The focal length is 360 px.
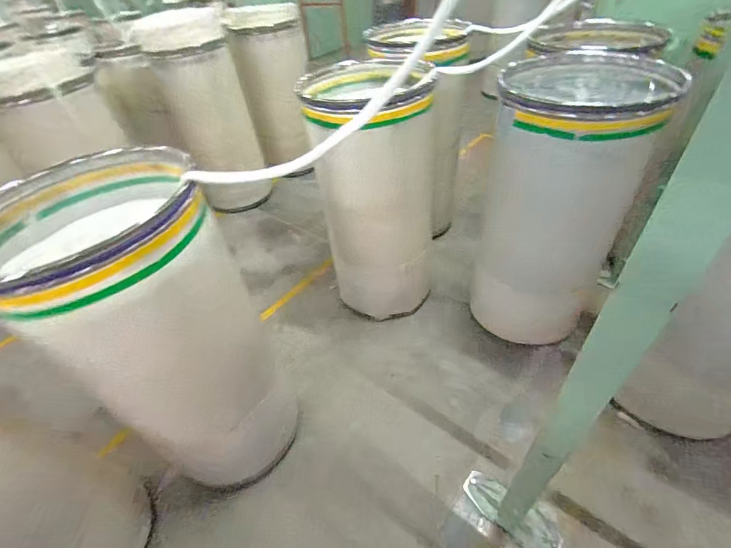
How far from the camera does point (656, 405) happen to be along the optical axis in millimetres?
1326

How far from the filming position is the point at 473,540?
117.4cm

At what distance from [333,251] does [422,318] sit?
22.46 inches

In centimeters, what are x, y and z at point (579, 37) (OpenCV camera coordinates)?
(103.5, -114.5, 175.9)

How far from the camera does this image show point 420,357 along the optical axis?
1.743 metres

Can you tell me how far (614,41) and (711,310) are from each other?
1247mm

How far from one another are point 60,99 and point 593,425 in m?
2.827

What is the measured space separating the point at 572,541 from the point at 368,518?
0.644 m

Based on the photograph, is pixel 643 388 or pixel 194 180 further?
pixel 643 388

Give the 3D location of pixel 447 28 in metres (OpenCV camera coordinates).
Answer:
(0.414, -1.242, 1.838)

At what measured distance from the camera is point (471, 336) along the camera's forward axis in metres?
1.745

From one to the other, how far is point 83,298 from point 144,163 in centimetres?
55.7

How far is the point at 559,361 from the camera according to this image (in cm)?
147.4

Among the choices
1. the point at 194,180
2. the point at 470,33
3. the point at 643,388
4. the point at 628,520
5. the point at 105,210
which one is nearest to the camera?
the point at 194,180

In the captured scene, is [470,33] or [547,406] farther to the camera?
[470,33]

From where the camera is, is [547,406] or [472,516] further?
[547,406]

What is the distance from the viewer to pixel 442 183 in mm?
2112

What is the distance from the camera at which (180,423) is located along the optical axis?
4.377 ft

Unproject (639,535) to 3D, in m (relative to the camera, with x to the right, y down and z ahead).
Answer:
(0.861, 0.821, 1.143)

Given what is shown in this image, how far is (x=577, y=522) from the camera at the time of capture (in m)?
1.124

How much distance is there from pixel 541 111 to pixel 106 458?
1802 mm

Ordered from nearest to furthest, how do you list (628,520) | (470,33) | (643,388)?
(628,520) → (643,388) → (470,33)

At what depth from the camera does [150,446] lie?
131.4 centimetres
